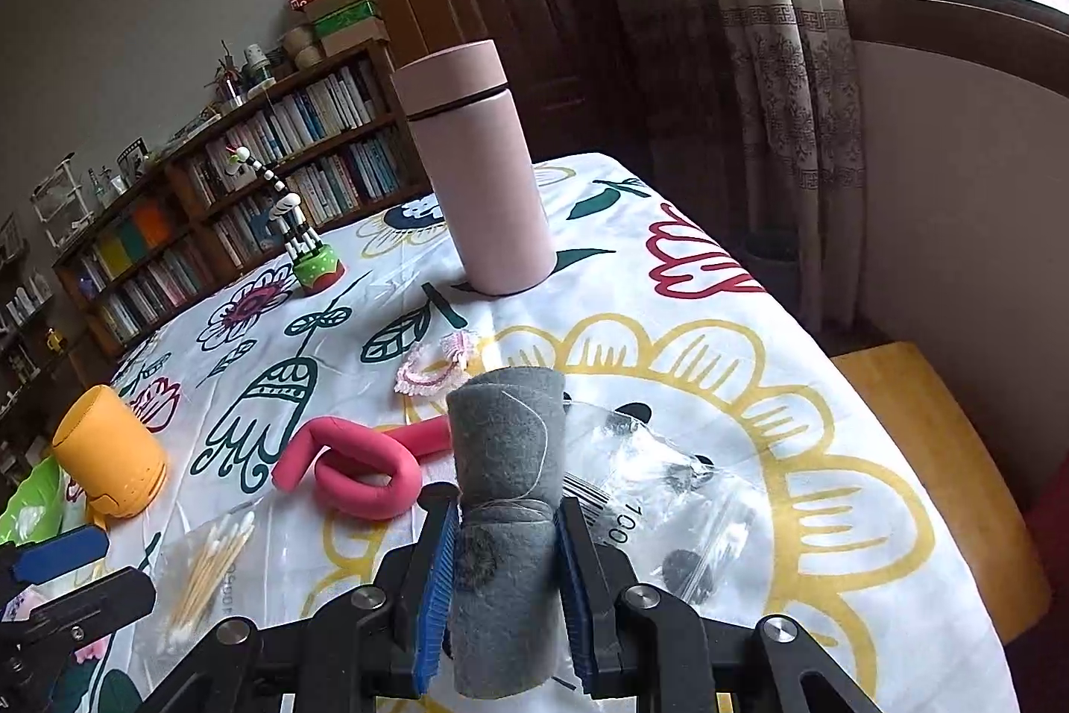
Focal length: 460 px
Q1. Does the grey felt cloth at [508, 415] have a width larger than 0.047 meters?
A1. no

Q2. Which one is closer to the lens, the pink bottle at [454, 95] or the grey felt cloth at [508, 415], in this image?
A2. the grey felt cloth

